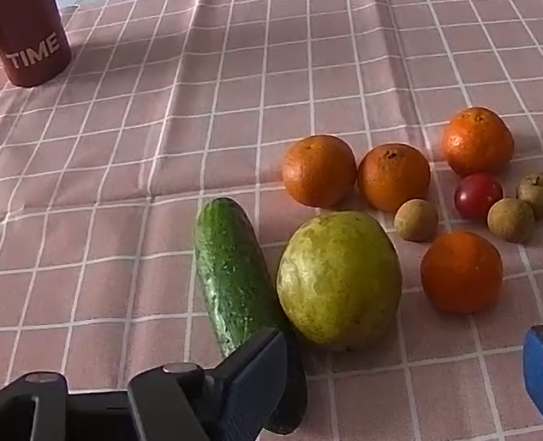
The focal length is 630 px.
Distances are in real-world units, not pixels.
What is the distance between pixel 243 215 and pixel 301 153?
0.051 m

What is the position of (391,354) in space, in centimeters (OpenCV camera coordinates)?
(5.9, 6.8, 31.2)

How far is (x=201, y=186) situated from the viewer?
0.423m

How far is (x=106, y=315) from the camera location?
36.3 cm

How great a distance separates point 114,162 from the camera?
1.514 feet

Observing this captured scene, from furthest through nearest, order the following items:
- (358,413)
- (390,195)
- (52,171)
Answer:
(52,171)
(390,195)
(358,413)

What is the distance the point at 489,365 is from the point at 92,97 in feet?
1.300

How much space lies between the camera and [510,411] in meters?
0.275

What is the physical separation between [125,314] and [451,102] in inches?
10.58

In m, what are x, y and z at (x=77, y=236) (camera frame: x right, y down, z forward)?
(-0.131, 0.012, 0.412)

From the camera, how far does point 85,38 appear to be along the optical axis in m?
0.615

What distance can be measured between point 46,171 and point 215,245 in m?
0.199

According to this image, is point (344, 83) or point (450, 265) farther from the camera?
point (344, 83)

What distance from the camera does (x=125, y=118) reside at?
49.9 cm

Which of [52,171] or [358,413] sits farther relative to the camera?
[52,171]

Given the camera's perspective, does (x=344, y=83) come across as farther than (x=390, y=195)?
Yes

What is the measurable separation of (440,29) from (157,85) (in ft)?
0.808

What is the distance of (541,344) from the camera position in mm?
122

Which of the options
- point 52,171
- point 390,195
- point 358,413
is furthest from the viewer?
point 52,171

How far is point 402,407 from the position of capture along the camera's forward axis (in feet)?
0.952

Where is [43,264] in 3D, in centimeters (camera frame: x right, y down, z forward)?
(-15.3, 3.0, 40.3)

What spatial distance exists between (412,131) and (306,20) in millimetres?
194

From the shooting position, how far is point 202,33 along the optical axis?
1.877ft
